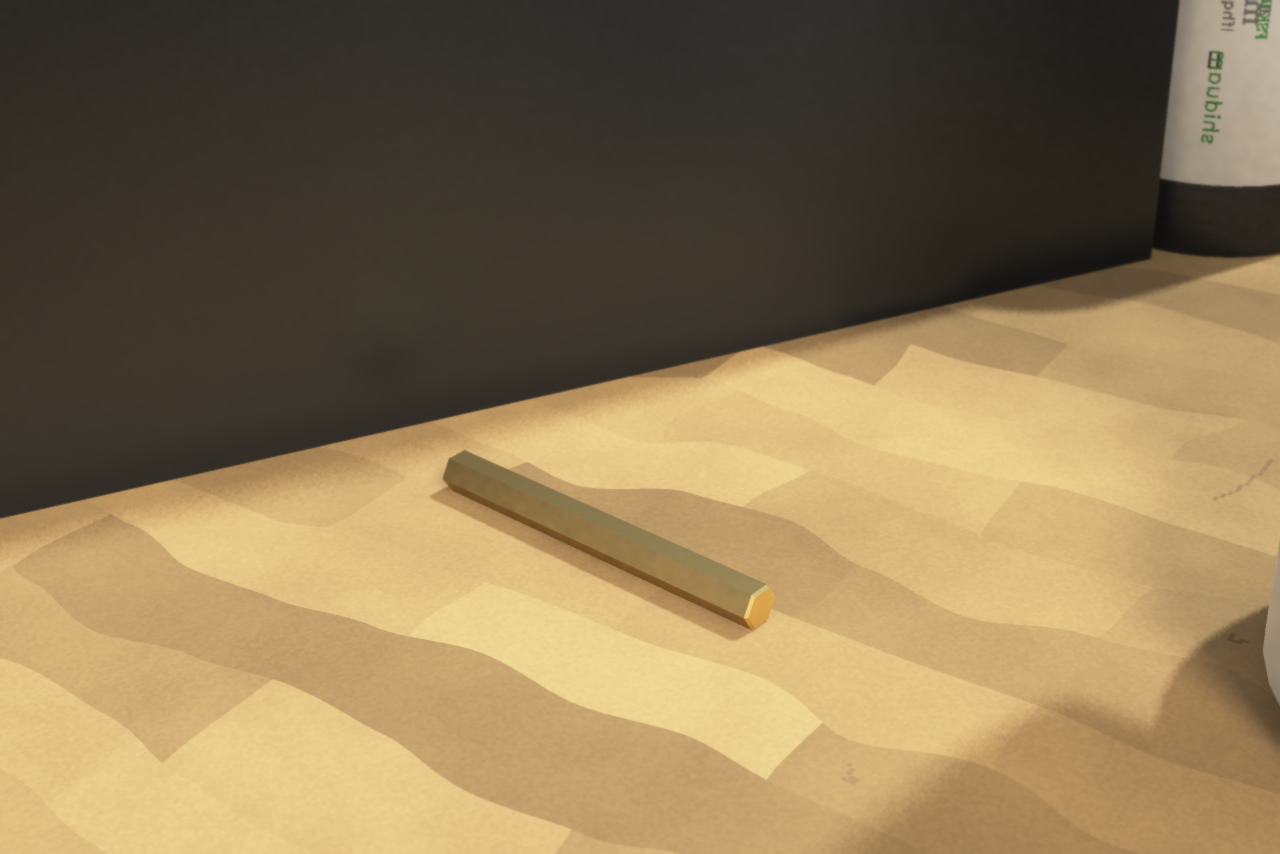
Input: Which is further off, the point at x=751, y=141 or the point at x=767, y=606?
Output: the point at x=751, y=141
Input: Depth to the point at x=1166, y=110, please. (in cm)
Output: 33.9 cm
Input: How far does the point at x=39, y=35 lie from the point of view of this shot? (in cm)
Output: 25.3 cm
